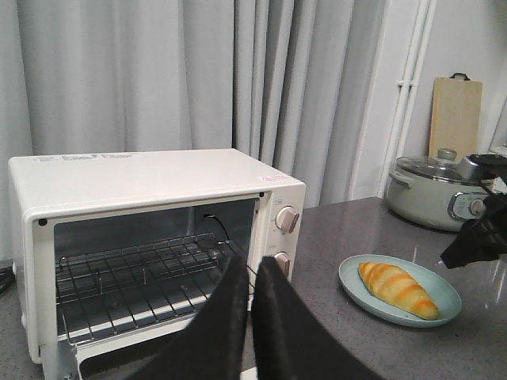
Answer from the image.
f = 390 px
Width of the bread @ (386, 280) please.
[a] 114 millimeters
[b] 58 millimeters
[b] 58 millimeters
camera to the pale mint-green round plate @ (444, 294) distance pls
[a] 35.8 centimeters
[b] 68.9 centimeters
[b] 68.9 centimeters
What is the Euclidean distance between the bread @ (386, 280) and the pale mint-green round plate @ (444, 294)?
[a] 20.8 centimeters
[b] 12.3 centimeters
[b] 12.3 centimeters
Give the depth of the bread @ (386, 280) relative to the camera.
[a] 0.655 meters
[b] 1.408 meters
[a] 0.655 meters
